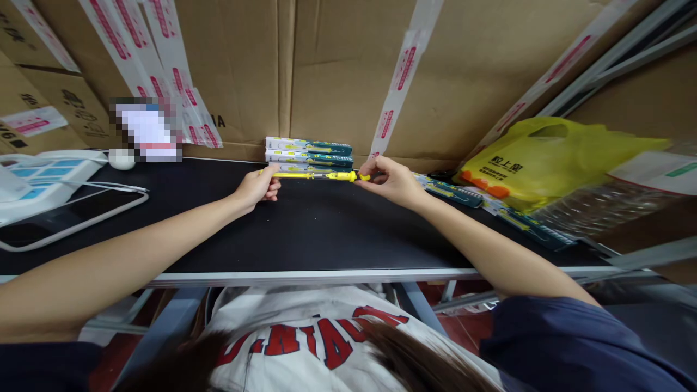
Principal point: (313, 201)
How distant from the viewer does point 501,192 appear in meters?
0.418

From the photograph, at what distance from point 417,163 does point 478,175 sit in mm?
148

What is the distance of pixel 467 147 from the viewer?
0.522m

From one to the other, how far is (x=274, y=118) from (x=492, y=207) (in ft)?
1.907

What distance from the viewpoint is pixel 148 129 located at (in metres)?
0.374

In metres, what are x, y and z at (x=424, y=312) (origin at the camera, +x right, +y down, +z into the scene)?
(0.232, 0.308, 0.370)

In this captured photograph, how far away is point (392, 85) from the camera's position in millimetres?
377

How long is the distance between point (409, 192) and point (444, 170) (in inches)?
16.40

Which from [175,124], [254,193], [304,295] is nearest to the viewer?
[254,193]

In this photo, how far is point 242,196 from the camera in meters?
0.266

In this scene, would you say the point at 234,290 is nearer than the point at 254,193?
No

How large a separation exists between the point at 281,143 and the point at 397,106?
0.294 meters

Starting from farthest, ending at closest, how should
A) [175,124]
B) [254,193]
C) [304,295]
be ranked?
1. [175,124]
2. [304,295]
3. [254,193]

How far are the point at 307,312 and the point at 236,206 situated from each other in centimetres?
23.0

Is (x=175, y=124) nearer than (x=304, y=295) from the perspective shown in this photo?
No

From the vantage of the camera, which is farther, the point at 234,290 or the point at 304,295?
the point at 234,290

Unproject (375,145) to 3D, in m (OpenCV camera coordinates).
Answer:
(0.172, -0.199, 0.486)

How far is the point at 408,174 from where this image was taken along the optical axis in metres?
0.263

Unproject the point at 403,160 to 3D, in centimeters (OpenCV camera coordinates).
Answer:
(26.6, -15.5, 52.1)

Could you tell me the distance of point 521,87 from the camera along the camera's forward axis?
42.2 centimetres

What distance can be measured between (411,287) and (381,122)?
532 millimetres

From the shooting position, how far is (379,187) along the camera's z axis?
289mm

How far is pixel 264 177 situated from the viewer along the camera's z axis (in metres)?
0.289
